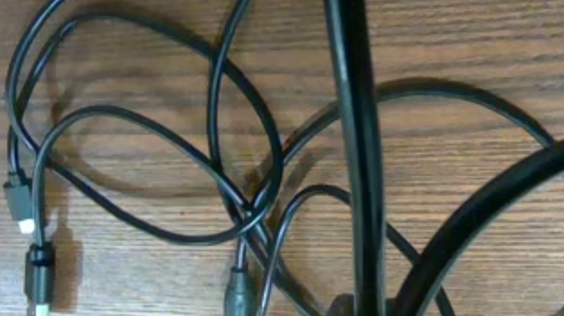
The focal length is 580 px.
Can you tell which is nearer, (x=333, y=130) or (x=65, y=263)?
(x=333, y=130)

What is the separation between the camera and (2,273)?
26.9 cm

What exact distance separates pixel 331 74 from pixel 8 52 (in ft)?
0.433

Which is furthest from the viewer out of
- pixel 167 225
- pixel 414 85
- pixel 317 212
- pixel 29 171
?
pixel 29 171

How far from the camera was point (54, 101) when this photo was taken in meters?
0.237

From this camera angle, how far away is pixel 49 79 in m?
0.235

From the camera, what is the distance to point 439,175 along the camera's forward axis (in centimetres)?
18.0

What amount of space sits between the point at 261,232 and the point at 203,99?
0.050m

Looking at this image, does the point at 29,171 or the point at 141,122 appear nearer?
the point at 141,122

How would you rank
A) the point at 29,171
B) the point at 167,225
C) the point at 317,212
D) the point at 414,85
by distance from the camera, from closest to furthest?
the point at 414,85, the point at 317,212, the point at 167,225, the point at 29,171

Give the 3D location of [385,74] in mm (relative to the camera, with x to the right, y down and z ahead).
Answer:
(33, -26, 180)

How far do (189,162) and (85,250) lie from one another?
6.3 centimetres

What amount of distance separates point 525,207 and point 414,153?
0.038 metres

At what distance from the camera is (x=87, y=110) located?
226mm

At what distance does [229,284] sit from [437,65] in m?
0.108

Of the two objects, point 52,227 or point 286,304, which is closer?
point 286,304

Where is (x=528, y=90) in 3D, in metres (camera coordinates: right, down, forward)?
(0.073, -0.020, 0.163)

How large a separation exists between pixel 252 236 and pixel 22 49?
11.2 cm

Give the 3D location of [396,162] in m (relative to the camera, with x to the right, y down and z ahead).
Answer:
(0.037, 0.001, 0.186)

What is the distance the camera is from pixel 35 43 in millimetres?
234

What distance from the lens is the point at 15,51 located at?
0.766ft

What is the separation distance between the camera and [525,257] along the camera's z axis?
0.575 feet

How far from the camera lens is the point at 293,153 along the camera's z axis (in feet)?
0.652
